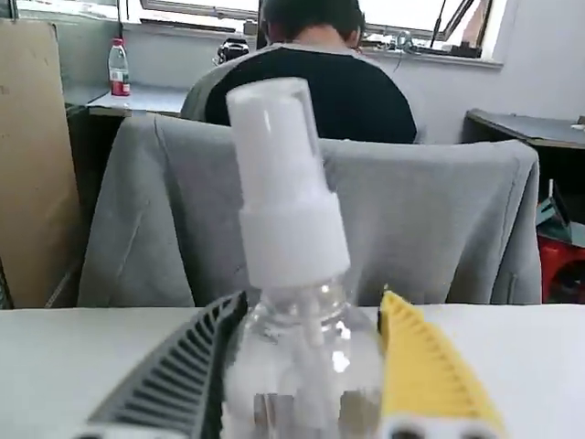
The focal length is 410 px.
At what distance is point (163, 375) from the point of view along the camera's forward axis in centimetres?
11.5

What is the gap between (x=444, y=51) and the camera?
226.7cm

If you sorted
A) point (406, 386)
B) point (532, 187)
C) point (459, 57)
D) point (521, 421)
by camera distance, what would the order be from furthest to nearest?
1. point (459, 57)
2. point (532, 187)
3. point (521, 421)
4. point (406, 386)

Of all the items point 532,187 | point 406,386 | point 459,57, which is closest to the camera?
point 406,386

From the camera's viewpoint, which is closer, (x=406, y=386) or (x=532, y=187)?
(x=406, y=386)

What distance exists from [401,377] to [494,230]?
443mm

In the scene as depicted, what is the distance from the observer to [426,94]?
233.3 cm

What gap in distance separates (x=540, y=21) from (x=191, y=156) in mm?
2436

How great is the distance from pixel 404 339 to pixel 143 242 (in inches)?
15.99

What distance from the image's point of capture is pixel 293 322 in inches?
4.83

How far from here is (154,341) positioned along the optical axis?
16.07 inches

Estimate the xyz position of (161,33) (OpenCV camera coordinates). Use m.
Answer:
(-0.682, -0.960, 2.125)

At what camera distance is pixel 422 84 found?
91.39 inches

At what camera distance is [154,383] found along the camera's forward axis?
111 mm

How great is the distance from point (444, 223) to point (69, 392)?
419mm

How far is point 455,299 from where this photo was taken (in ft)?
1.790

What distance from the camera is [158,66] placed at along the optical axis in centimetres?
218.0

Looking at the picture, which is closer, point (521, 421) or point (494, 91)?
point (521, 421)

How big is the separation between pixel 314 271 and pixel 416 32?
97.71 inches

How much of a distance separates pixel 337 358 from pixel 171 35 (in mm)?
2329

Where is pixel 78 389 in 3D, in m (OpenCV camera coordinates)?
(-0.184, 0.144, 0.353)

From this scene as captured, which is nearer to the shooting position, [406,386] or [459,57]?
[406,386]

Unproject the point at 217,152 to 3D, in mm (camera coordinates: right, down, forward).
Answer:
(-83, -73, 442)
